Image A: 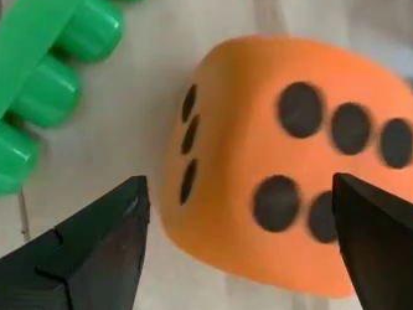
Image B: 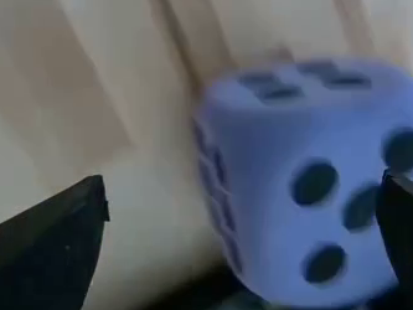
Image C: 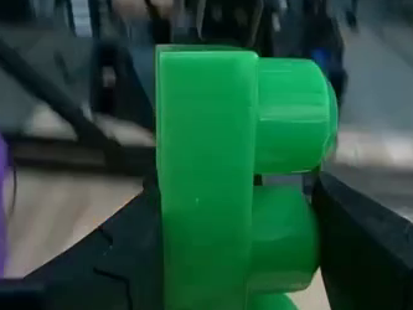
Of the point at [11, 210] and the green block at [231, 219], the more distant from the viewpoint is the point at [11, 210].
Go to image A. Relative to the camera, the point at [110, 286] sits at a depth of 7.7 cm.
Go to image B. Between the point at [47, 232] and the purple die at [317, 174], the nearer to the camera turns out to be the point at [47, 232].
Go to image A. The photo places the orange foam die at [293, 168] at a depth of 12.1 cm.
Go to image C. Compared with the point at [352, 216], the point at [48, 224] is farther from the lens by 39.3 cm.
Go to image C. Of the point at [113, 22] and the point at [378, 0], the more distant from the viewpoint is the point at [378, 0].
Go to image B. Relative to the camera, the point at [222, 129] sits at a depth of 14.2 cm.
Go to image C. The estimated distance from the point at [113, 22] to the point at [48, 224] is 127.6 cm.
